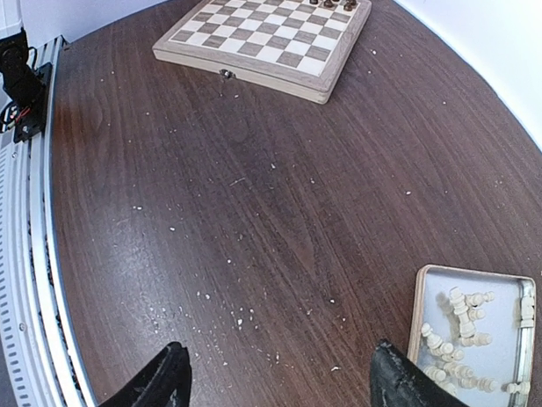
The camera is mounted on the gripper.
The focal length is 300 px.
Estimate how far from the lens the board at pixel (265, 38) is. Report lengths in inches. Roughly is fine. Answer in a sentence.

The depth is 16 inches.

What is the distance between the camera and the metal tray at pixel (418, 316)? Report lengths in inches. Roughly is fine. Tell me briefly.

Roughly 10 inches.

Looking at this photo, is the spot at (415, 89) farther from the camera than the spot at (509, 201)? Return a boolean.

True

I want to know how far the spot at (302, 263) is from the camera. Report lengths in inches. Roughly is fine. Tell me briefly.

About 11 inches.

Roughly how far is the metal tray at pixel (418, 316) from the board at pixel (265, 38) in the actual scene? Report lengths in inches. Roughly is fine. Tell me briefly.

Around 16 inches, point to point.

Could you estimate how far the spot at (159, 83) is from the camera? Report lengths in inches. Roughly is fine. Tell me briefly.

16 inches or so.

